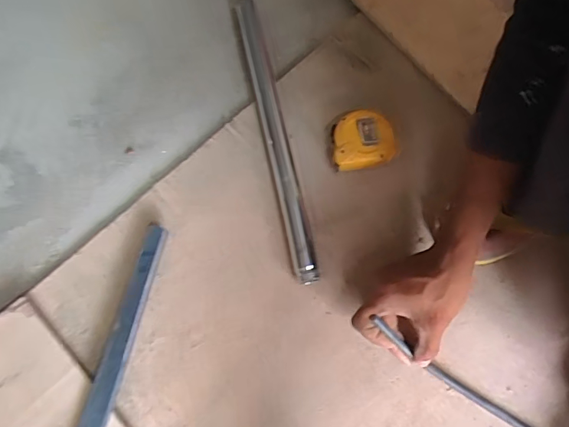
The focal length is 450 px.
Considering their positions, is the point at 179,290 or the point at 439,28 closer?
the point at 179,290

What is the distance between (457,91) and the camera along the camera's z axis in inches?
21.67

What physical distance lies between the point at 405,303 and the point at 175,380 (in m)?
0.233

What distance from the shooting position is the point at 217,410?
1.465ft

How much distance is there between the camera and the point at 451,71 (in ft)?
1.809

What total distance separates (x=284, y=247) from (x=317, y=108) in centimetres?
17.1

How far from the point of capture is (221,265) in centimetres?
48.3

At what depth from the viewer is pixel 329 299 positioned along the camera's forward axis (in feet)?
1.558

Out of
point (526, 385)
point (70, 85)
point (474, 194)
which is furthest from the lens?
point (70, 85)

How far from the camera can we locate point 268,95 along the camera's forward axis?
53.2 centimetres

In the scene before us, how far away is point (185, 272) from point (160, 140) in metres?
0.160

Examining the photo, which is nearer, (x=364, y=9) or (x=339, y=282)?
(x=339, y=282)

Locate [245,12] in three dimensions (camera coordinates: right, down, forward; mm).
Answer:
(-48, -249, 551)

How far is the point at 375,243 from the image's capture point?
0.497 metres

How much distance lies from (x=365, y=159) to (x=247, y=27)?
0.228 m

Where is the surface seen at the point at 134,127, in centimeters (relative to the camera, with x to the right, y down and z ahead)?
(-17.6, -10.2, 53.6)

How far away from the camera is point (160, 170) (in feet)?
1.704

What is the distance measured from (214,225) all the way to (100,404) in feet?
0.645

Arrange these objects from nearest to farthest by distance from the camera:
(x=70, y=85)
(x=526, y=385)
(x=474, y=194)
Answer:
(x=474, y=194), (x=526, y=385), (x=70, y=85)

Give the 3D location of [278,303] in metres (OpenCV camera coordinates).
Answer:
(-0.005, 0.092, 0.476)

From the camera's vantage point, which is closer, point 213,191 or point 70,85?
point 213,191

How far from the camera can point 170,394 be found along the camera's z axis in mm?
449

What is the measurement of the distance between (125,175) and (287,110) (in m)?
0.200
